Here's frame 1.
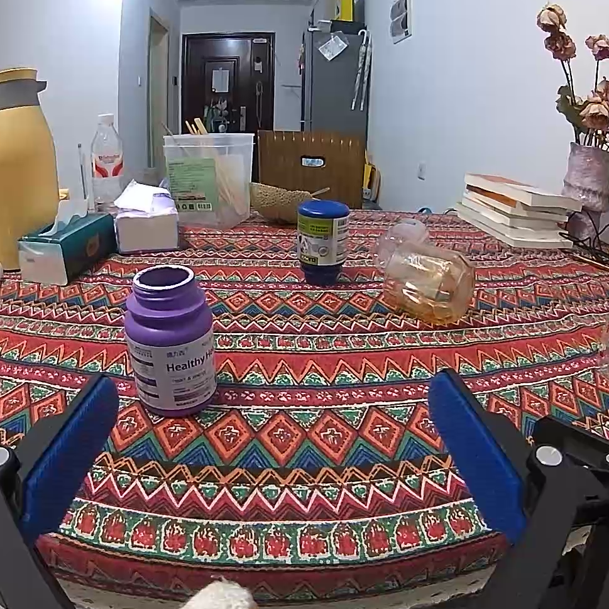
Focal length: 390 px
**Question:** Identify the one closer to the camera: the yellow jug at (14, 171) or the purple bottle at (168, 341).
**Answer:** The purple bottle is nearer.

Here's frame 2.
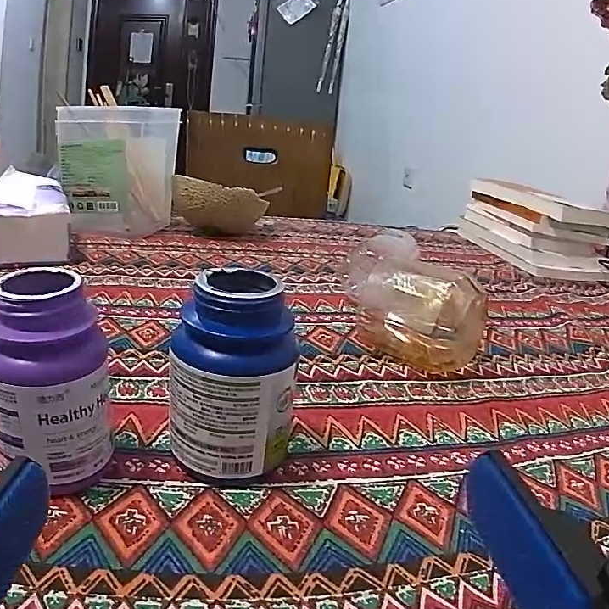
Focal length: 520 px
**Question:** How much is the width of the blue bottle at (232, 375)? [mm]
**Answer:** Approximately 58 mm.

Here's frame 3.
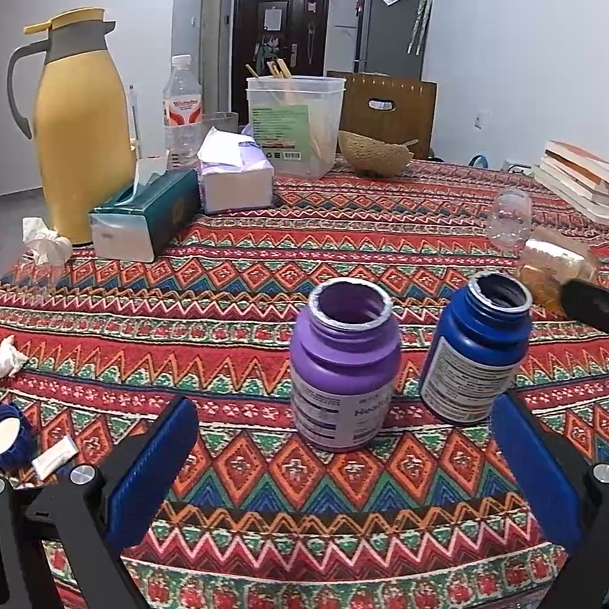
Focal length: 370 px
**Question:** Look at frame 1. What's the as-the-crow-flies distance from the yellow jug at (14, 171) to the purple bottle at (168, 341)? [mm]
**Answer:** It's about 427 mm.

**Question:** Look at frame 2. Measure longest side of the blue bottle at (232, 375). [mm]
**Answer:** Around 106 mm long.

